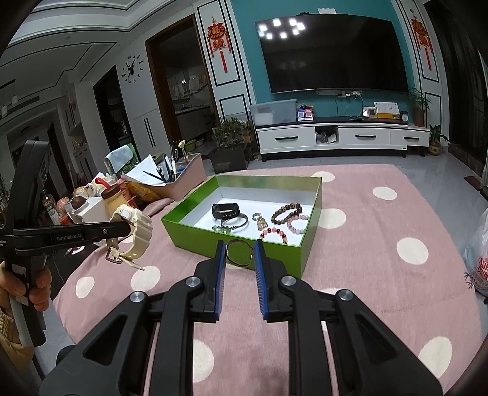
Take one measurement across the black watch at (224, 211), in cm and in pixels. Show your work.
Actual size ≈ 6.3 cm
Edge pixels: (212, 212), (239, 210)
Apparent size = √((239 - 212)² + (212 - 210)²) = 27 px
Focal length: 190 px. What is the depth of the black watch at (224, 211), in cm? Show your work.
Distance from the camera = focal length × actual size / apparent size = 190 × 6.3 / 27 = 44.3 cm
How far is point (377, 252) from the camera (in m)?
0.249
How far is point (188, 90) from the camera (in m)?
3.758
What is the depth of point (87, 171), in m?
3.099
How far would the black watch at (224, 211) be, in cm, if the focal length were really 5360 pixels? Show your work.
Distance from the camera = focal length × actual size / apparent size = 5360 × 6.3 / 27 = 1250.7 cm
